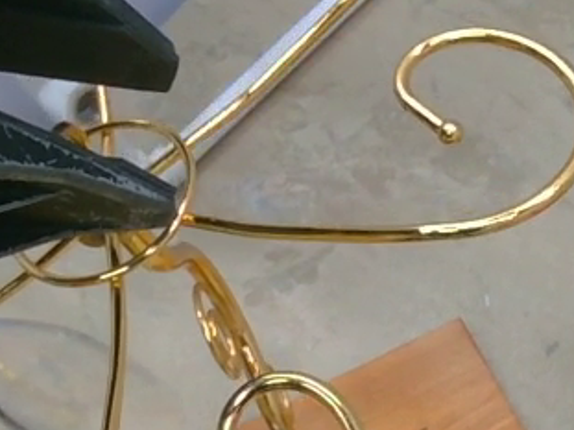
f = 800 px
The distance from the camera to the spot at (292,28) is 67.9cm.
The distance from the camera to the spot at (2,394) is 60.1cm.
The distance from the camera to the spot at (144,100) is 73.0cm.
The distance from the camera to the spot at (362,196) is 59.9cm.
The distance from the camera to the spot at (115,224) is 20.8cm.
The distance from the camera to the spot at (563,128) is 57.7cm.
